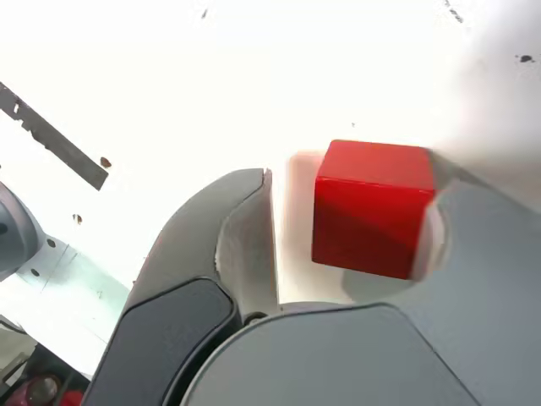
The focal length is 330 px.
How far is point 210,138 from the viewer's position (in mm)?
170

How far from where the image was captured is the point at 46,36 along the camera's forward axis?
17.1 cm

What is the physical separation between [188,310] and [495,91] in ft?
0.43

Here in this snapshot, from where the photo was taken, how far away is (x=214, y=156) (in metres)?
0.17

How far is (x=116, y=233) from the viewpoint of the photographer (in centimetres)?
23.4

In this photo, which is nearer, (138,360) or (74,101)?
(138,360)

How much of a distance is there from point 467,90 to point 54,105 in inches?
8.42

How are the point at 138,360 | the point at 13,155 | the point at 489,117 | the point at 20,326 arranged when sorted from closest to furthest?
the point at 138,360 < the point at 489,117 < the point at 13,155 < the point at 20,326

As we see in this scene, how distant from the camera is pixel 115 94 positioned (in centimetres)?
17.5

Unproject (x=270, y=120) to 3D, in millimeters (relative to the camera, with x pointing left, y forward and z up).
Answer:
(-1, 155, 39)

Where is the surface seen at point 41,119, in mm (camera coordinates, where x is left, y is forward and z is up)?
(140, 201, 52)

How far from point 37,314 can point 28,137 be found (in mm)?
223

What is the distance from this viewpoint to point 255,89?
15.0 cm

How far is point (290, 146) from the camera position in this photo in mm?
159

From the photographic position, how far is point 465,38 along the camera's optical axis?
0.12 metres

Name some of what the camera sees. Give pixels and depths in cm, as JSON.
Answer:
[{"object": "red cube", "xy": [372, 218], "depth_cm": 11.2}]

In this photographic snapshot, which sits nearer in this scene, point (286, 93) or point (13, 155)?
point (286, 93)

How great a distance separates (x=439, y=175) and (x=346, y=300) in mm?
93
